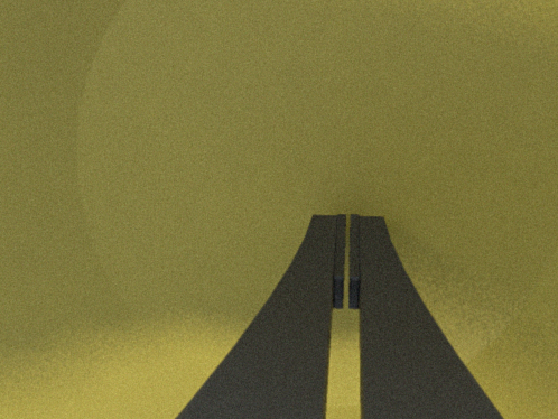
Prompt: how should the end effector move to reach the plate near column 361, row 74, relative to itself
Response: right 3 mm, up 39 mm and forward 14 mm

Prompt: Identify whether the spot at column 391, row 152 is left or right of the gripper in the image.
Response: right

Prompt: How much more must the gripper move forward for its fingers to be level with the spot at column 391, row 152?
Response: ~7 mm

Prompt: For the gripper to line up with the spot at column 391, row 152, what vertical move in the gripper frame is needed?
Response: up 19 mm

